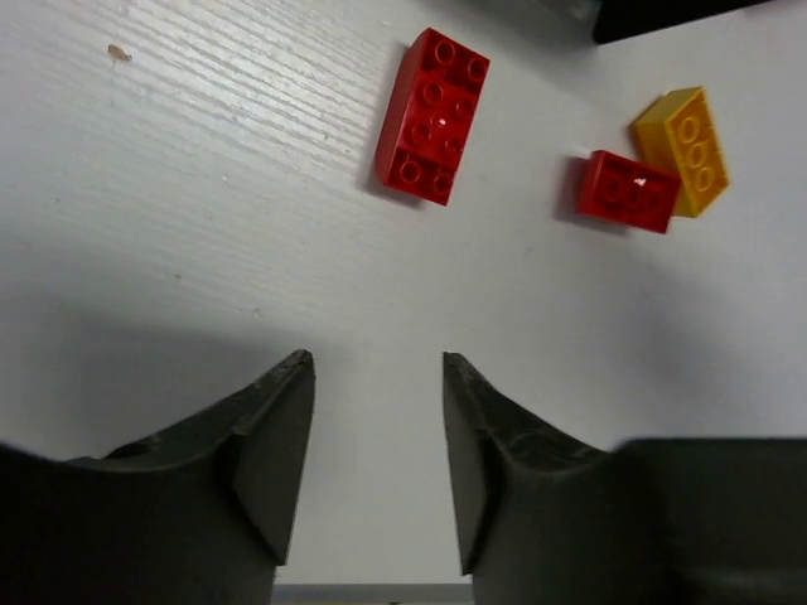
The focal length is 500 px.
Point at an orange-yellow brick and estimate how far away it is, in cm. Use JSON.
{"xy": [676, 135], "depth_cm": 26.2}
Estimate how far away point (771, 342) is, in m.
0.390
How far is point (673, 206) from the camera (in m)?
0.270
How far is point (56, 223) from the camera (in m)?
0.172
